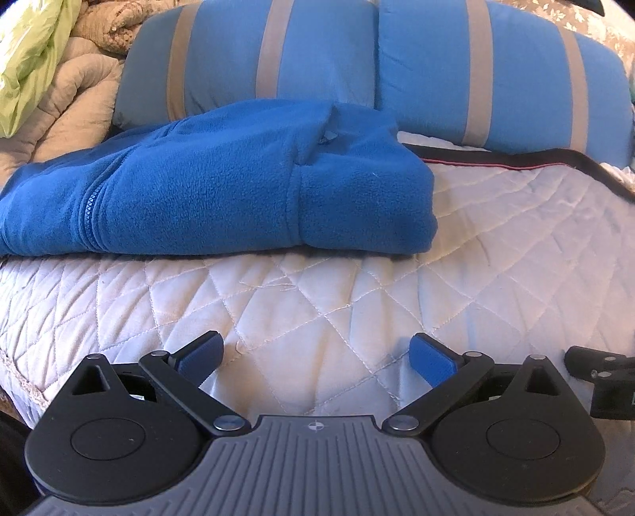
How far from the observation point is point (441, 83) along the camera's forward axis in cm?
41.3

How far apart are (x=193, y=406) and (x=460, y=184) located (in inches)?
11.66

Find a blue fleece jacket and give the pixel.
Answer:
[222, 187]

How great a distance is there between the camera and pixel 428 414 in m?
0.063

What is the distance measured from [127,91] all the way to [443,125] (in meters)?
0.700

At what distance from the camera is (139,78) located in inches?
19.56

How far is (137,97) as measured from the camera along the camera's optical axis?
1.691ft

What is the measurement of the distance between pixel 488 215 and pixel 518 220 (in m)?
0.031

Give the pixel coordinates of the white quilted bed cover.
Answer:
(318,302)

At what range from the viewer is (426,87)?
1.398ft

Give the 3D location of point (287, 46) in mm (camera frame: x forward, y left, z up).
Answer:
(450, 58, 427)

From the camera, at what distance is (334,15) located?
0.421m

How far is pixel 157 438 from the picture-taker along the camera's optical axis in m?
0.050

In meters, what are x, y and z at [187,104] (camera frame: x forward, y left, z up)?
(0.531, 0.284, 0.360)

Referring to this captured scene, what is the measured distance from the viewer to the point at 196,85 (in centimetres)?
50.7

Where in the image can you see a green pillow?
[36, 60]

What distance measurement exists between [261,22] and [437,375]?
2.154 feet

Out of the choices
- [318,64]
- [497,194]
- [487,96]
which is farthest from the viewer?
[318,64]

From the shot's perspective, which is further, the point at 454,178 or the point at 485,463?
the point at 454,178

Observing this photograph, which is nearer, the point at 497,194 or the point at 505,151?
the point at 497,194
